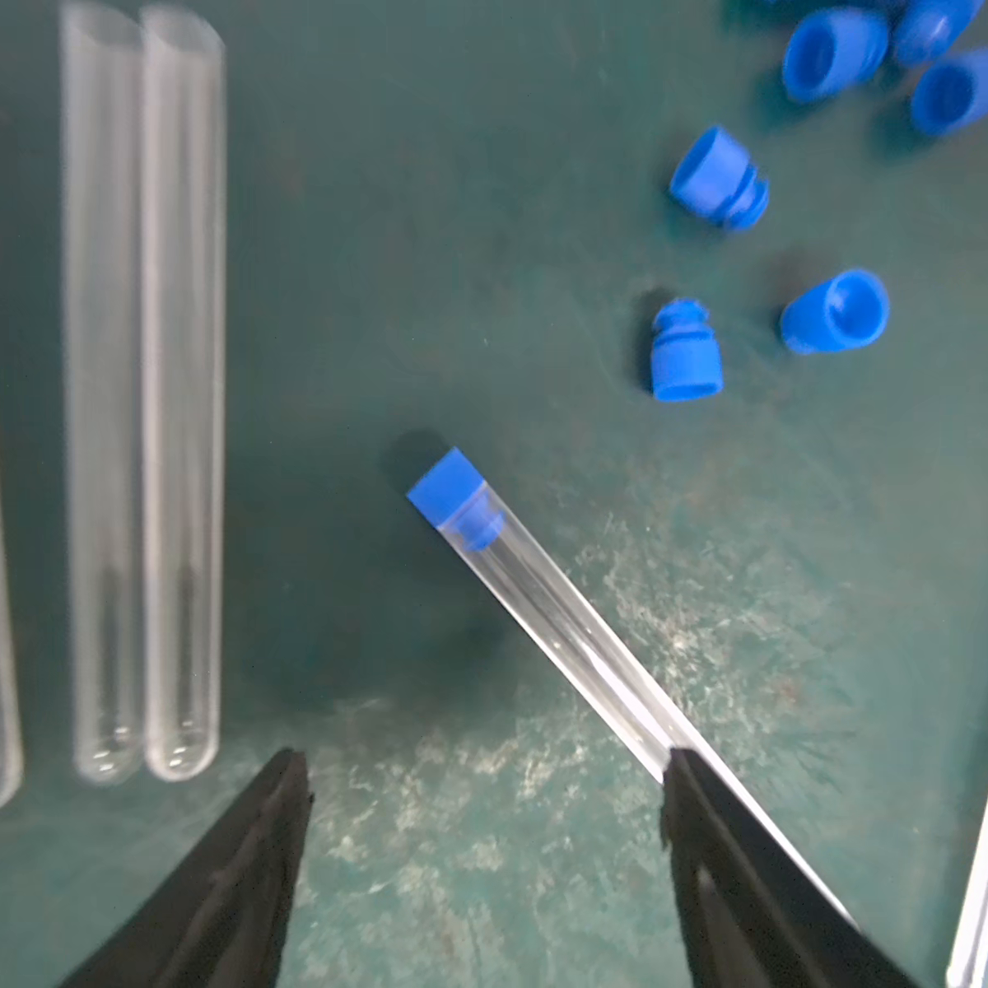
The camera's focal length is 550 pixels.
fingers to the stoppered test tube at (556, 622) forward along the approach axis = 4.3 cm
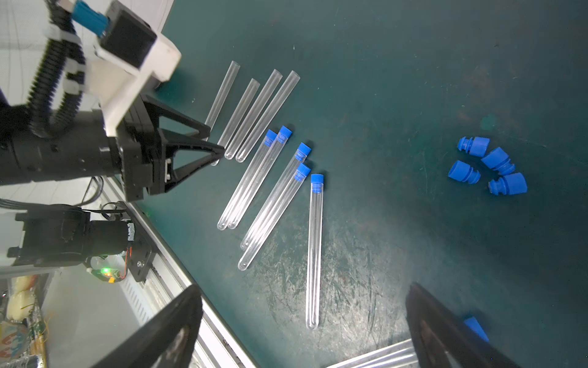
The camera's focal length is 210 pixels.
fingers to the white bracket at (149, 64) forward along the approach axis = 11.3 cm
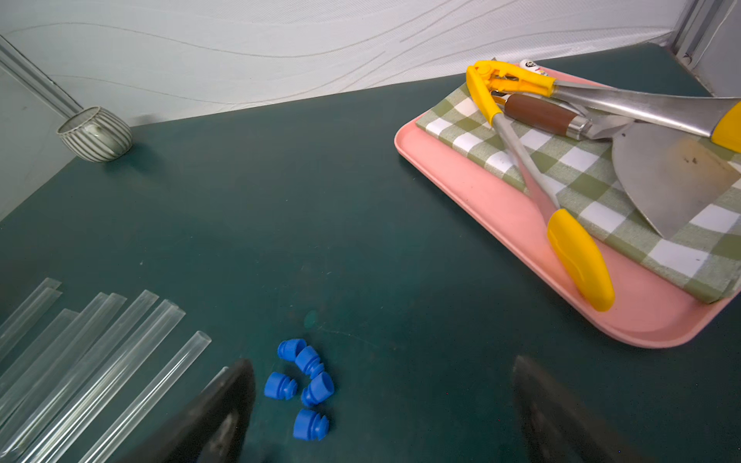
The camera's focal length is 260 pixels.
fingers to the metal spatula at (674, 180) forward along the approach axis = 13.9 cm
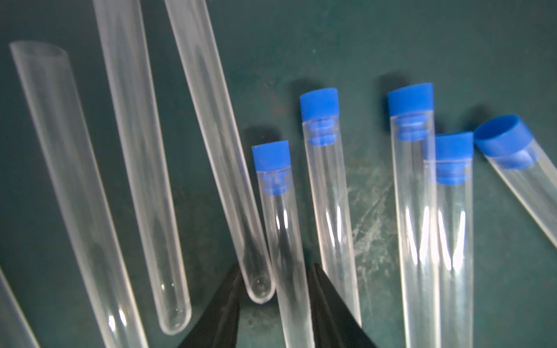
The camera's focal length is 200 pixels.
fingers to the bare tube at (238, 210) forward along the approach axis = 0.6 cm
